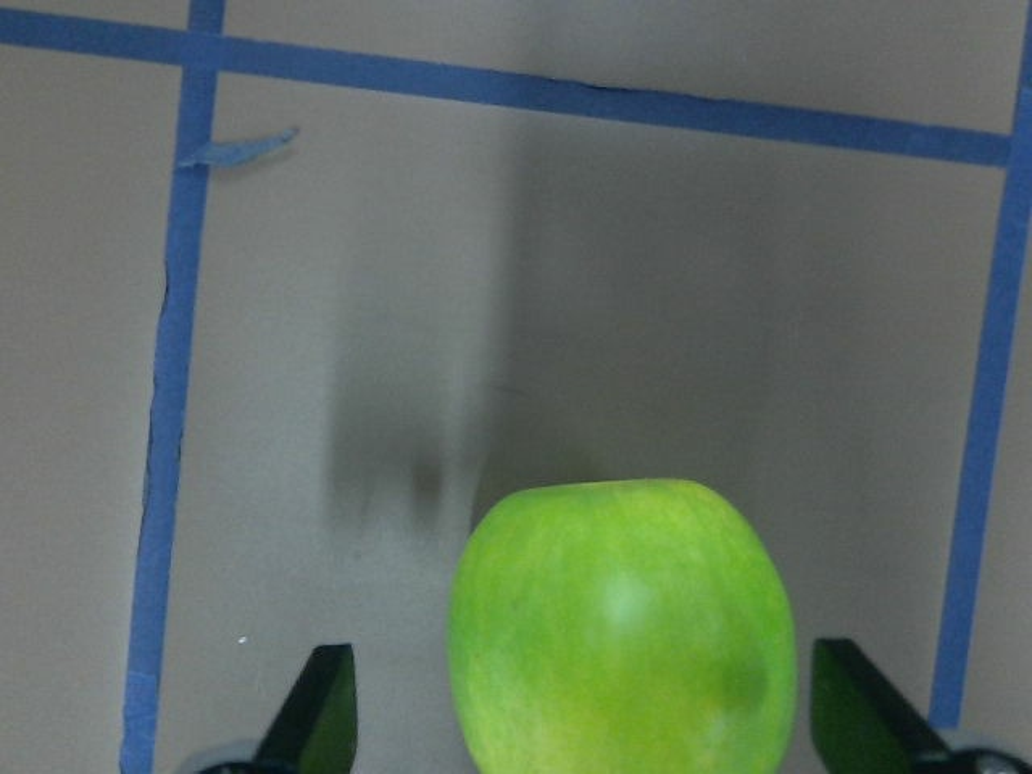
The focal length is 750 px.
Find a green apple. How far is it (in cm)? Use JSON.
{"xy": [621, 640], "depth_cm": 14.5}
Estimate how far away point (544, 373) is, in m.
0.216
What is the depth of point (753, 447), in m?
0.220
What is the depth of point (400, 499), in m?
0.217
